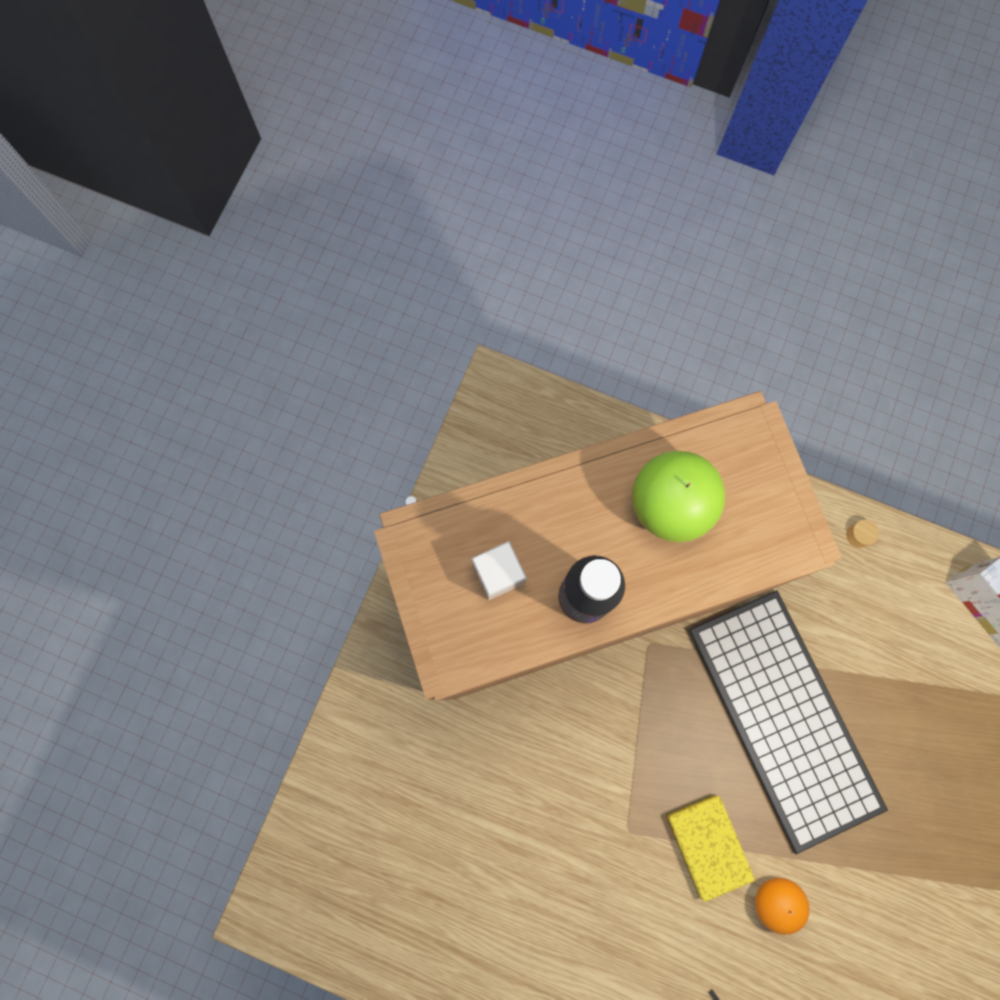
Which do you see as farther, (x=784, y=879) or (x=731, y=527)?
(x=784, y=879)

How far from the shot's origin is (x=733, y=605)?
1186 millimetres

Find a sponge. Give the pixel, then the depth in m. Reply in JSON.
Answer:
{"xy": [710, 847], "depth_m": 1.096}

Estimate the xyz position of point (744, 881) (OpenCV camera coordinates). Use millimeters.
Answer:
(297, 463, 1087)

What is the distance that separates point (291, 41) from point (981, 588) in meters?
2.007

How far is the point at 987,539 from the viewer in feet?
6.445

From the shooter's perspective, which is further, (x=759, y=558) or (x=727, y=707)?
(x=727, y=707)

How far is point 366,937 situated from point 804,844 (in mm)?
550

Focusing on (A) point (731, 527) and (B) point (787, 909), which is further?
(B) point (787, 909)

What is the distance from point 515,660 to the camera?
803 mm

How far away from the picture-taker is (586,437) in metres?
1.235

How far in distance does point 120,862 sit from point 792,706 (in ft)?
4.601

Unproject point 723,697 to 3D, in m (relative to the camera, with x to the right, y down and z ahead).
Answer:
(0.285, 0.252, 1.145)

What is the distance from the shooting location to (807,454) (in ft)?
6.573

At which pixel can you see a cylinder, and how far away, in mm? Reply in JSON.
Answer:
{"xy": [862, 533], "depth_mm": 1181}

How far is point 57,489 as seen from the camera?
6.485 ft

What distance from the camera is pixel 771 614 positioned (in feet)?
3.831

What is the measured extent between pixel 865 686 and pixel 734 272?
3.991ft

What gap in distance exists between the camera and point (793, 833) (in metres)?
1.110
